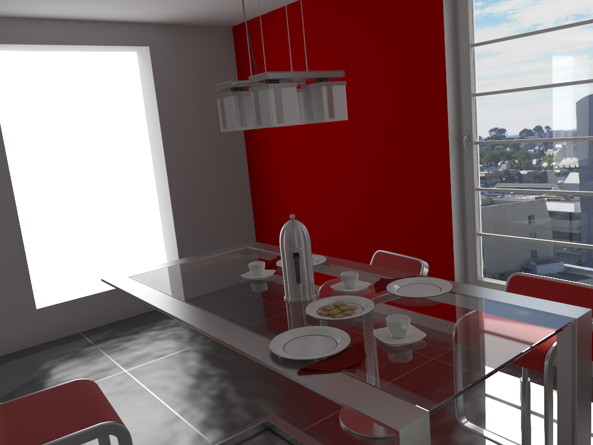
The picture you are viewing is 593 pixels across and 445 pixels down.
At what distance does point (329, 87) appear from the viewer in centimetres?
164

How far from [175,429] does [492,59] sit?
290cm

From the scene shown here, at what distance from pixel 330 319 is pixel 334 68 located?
3.10 m

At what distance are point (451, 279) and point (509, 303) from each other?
86.7 inches

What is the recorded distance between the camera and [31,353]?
4216 mm

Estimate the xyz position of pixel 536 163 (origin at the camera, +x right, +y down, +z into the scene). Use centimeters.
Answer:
(145, -36, 320)

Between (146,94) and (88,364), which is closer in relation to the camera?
(88,364)

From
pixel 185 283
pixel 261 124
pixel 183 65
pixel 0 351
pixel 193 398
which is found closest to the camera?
pixel 261 124

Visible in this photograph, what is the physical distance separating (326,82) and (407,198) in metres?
2.38

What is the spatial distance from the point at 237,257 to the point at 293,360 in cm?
119

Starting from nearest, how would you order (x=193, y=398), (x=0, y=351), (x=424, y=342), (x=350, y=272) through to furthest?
(x=424, y=342), (x=350, y=272), (x=193, y=398), (x=0, y=351)

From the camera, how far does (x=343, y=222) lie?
448 centimetres

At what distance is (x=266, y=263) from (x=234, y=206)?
321 centimetres

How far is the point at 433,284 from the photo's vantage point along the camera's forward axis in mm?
1781

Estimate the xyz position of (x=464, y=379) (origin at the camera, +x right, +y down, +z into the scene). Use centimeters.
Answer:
(36, 34, 114)

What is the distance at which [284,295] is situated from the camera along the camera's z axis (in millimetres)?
1832

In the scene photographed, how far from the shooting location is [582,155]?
297 centimetres

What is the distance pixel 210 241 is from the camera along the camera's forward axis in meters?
5.30

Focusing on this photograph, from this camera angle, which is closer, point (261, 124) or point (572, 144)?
point (261, 124)

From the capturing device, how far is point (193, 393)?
329 cm

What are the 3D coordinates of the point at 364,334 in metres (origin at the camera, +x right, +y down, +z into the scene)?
(0.18, 0.30, 1.43)

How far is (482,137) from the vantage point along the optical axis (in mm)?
3450

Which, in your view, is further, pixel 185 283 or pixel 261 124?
pixel 185 283
